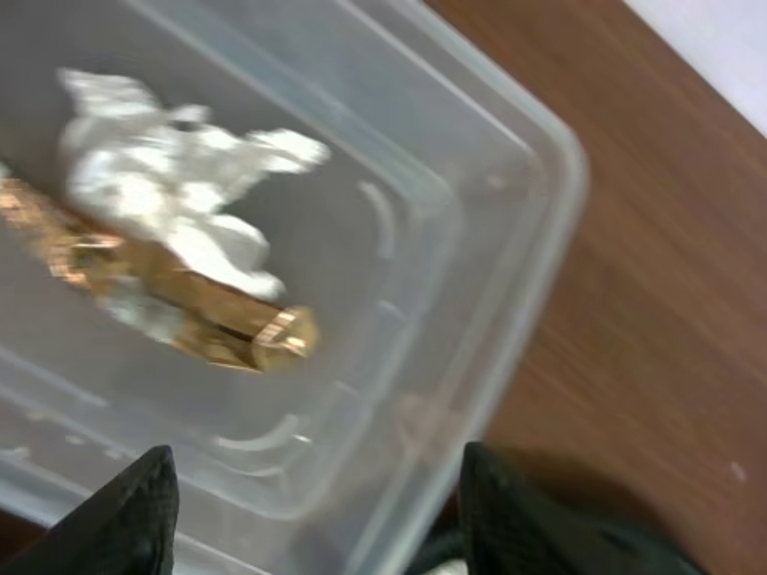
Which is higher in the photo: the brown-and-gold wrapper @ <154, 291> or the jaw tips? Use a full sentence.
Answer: In the photo, the brown-and-gold wrapper @ <154, 291> appears higher than the jaw tips.
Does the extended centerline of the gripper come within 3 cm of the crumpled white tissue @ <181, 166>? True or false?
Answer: False.
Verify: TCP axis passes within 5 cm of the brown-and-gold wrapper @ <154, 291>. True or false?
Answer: False.
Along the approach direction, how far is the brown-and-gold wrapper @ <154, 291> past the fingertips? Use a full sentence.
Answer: Looking down the gripper's axis, the fingertips are behind the brown-and-gold wrapper @ <154, 291> by 11.8 cm.
